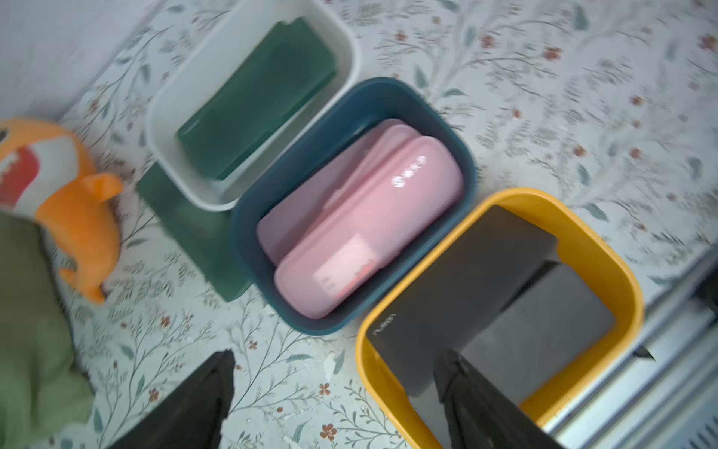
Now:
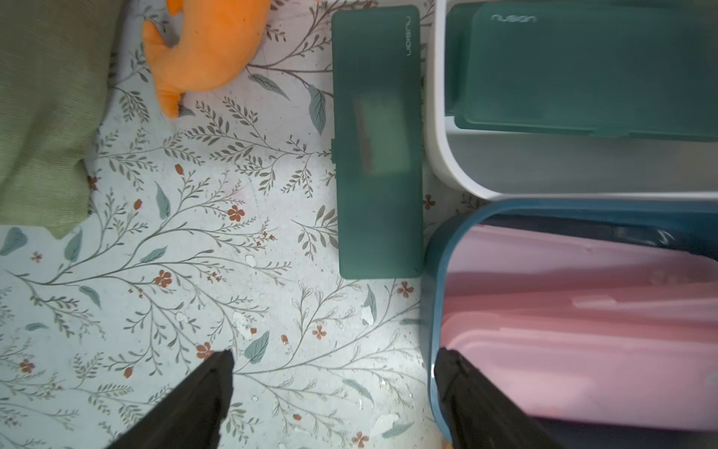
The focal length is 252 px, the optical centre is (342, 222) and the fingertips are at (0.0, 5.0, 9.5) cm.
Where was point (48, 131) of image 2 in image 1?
[42, 363]
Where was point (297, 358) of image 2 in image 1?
[253, 372]
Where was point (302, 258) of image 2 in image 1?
[214, 312]
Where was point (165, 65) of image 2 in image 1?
[80, 280]
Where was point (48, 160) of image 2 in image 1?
[51, 379]
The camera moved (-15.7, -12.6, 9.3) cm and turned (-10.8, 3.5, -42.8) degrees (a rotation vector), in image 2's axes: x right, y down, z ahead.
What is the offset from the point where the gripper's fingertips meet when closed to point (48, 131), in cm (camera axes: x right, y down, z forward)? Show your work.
Match in image 1: (42, 363)
Lens distortion: small, but non-square pixels can throw off triangulation
Depth: about 18.5 cm
Right of the camera: about -21.7 cm
Down from the camera: about -6.3 cm
From the fingertips = (right, down, depth) - fingertips = (-21.7, -6.3, 18.5) - (0.0, 5.0, 9.5) = (-21.7, -11.3, 9.0) cm
Between the fingers? no
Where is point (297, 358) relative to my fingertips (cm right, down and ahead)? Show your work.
Match in image 1: (253, 372)
Lens distortion: small
With the camera's turn undone = (253, 372) rotated by (10.8, -3.5, 42.8) degrees = (182, 222)
Disparity in y = 222 - 358 = -136 px
Pixels from centre = 222 - 222 = 0 px
Depth = (focal length * move down - pixels from centre * move ahead) / disparity = (252 * (-12.6) - 0 * 9.3) / (-136) = (-3175.2 - 0) / (-136) = -3175.2 / (-136) = 23.3 cm
Right of the camera: about -4.1 cm
Down from the camera: about 11.8 cm
From the fingertips = (right, down, depth) - fingertips = (-4.1, 11.8, 23.3) - (0.0, 5.0, 9.5) = (-4.1, 6.8, 13.8) cm
Between the fingers? no
